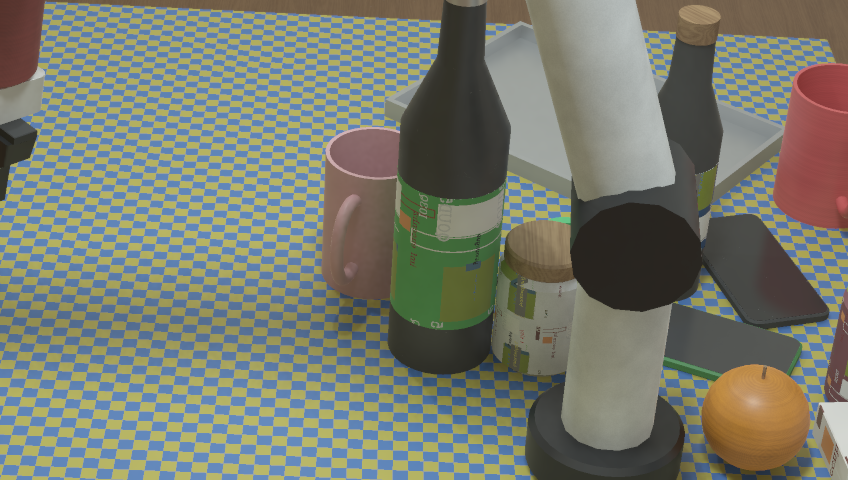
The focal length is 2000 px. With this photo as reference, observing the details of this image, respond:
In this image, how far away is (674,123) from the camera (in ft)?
4.760

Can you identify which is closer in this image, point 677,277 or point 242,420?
point 677,277

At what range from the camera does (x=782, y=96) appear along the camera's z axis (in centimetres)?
181.0

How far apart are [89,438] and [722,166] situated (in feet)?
2.035

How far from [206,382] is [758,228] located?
478 mm

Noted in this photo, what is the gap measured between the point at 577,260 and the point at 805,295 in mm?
367

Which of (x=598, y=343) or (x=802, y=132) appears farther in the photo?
(x=802, y=132)

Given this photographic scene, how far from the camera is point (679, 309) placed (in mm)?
1509

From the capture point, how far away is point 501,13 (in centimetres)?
340.4

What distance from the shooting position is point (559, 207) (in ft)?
5.359

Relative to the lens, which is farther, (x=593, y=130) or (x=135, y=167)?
(x=135, y=167)

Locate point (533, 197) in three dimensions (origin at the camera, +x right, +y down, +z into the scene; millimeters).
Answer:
(90, -35, 1644)

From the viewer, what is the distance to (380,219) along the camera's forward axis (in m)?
1.471

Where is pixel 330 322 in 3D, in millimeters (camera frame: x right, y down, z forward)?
(-69, 61, 1483)

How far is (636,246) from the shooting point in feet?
3.995

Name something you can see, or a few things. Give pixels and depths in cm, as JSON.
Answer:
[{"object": "mug", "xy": [360, 211], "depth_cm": 146.8}, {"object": "phone", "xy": [759, 274], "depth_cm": 155.4}]

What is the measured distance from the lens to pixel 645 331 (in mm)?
1273

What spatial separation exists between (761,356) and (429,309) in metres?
0.253
